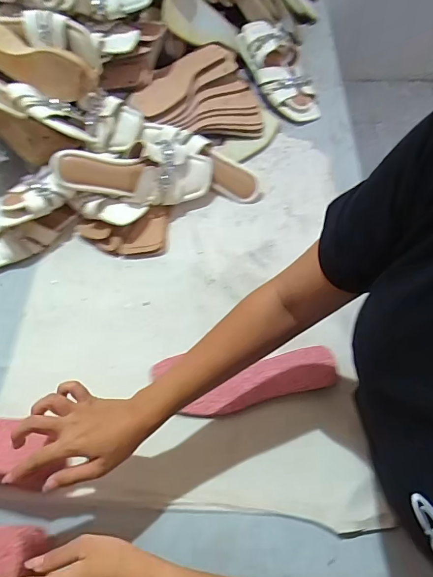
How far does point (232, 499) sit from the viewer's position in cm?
47.7

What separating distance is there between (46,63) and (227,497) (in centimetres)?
68.3

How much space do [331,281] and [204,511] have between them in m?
0.324

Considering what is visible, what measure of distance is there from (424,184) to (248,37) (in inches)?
28.06

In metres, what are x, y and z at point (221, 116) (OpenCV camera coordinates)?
(0.010, -0.324, 0.738)

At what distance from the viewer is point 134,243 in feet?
2.185

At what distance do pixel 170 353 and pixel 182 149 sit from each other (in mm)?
335

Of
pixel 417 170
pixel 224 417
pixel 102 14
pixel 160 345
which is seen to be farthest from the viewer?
pixel 102 14

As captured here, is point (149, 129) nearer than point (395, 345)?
No

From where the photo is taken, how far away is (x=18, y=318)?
2.002ft

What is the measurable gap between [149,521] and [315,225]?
49.3cm

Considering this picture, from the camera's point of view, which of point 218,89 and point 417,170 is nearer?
point 417,170

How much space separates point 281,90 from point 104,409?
0.670 m

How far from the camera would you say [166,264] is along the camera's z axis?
2.110 ft

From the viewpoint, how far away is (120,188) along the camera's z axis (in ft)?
2.116

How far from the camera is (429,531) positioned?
226mm

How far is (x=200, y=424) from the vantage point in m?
0.519

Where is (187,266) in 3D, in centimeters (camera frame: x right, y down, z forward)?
(-4.7, -3.6, 64.1)

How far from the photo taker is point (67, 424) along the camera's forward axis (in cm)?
40.2

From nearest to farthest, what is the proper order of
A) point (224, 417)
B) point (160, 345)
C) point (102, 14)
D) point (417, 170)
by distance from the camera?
point (417, 170)
point (224, 417)
point (160, 345)
point (102, 14)

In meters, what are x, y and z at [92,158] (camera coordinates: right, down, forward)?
(-0.195, -0.204, 0.618)

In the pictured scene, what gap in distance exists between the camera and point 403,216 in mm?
256
